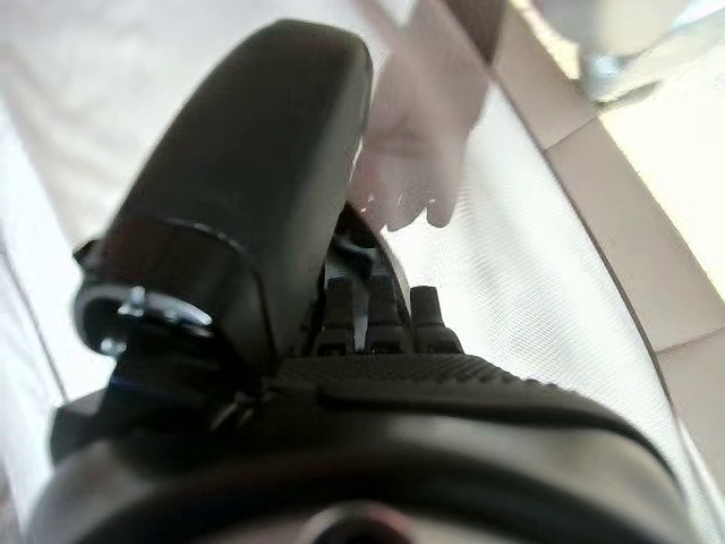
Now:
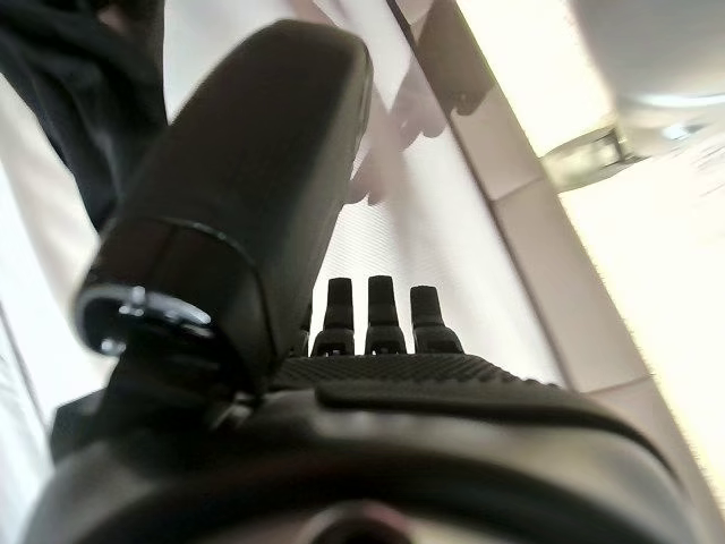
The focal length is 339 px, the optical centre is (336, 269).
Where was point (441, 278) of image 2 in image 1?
[510, 232]
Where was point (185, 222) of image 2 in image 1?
on the gripper
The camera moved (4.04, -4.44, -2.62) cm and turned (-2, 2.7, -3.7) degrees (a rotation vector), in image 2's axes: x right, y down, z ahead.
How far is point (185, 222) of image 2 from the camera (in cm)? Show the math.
Match in image 1: it moves with the camera, so can't triangulate
Depth ≈ 5.4 cm
